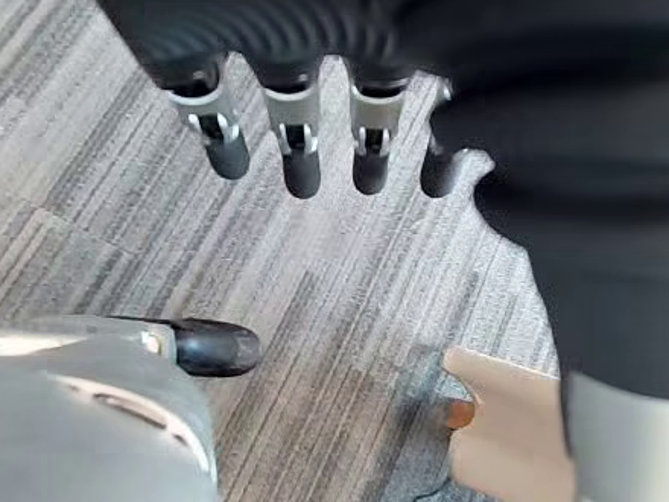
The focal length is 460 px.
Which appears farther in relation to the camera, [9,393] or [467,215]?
[467,215]

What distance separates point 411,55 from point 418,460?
57.6 centimetres

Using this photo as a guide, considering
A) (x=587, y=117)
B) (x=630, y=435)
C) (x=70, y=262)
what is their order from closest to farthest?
(x=587, y=117) < (x=630, y=435) < (x=70, y=262)

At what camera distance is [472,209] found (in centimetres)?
62.9

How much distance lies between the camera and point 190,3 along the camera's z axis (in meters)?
0.074

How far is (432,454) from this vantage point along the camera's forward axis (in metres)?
0.561

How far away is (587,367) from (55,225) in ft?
1.848

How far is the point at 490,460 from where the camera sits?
0.432 m

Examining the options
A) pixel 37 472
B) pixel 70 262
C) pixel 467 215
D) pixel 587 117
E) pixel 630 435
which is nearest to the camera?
pixel 587 117

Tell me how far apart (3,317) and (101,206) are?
149 mm

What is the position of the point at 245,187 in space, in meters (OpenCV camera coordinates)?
(-0.110, -0.078, 0.569)

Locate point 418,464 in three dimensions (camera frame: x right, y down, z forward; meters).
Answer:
(0.103, 0.260, 0.555)

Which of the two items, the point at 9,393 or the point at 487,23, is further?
the point at 9,393

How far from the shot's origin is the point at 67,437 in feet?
0.454

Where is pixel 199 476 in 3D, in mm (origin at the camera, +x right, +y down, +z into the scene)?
(-48, 81, 168)

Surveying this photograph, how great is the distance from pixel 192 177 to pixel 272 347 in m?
0.226

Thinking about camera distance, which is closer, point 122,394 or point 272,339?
point 122,394

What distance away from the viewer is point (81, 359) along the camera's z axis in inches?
7.99

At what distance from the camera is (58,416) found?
5.77 inches

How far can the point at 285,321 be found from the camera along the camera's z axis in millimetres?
552

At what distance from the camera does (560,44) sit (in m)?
0.045

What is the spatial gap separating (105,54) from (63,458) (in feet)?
1.824

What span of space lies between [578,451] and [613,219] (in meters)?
0.060
